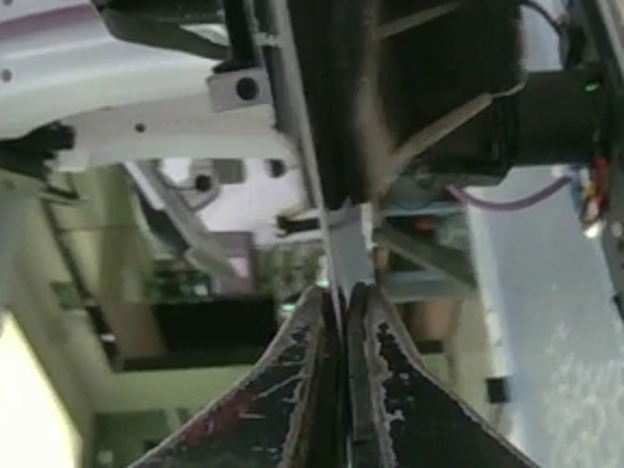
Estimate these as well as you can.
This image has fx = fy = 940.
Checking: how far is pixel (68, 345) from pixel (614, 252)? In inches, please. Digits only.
157
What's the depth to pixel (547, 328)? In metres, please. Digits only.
0.80
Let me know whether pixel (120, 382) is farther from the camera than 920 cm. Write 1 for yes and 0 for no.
0
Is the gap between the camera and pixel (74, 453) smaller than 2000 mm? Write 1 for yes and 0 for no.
0
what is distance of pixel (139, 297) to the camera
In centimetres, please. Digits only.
446
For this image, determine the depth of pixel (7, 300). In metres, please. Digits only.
4.14
